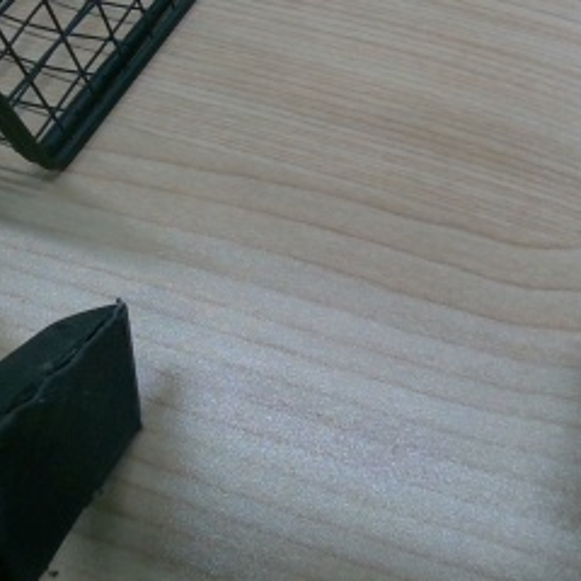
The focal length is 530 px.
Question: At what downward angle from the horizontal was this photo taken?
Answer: Around 63°.

